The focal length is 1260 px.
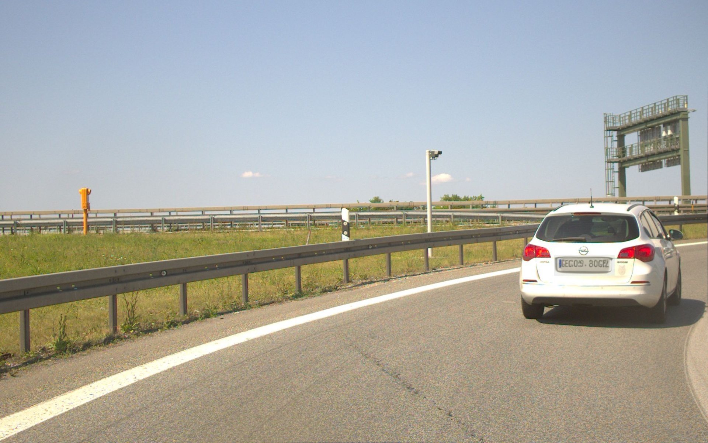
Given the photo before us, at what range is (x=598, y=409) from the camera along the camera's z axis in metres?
9.43

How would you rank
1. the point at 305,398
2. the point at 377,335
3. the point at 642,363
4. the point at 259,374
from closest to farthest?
1. the point at 305,398
2. the point at 259,374
3. the point at 642,363
4. the point at 377,335

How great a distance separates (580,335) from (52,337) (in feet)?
19.2

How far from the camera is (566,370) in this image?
454 inches

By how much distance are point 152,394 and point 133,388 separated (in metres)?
0.42

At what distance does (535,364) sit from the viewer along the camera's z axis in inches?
469

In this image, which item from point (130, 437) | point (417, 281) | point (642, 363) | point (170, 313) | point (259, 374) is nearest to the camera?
point (130, 437)

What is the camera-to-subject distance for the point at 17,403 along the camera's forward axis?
29.9 feet

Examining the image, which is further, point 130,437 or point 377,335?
point 377,335

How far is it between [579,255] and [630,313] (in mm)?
1196

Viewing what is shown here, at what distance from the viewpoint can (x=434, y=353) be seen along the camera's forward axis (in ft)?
41.1

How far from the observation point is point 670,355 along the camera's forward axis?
12.8 metres

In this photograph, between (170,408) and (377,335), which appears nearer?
(170,408)

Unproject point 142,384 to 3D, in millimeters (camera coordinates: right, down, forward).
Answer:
(-1677, 1337, 10151)

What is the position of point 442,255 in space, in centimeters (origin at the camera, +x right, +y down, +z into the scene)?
(214, 90, 2984)

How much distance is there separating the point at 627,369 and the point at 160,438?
5.17 meters

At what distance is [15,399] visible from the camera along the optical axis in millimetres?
9316

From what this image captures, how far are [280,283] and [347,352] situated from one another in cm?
898

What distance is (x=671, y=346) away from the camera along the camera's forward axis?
13425 millimetres

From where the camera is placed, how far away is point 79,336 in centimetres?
1271

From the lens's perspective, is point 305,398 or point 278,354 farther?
point 278,354

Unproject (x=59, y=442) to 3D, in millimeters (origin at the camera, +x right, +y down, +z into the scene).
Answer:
(-1806, 1383, 7801)

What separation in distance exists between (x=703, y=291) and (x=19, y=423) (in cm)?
1494
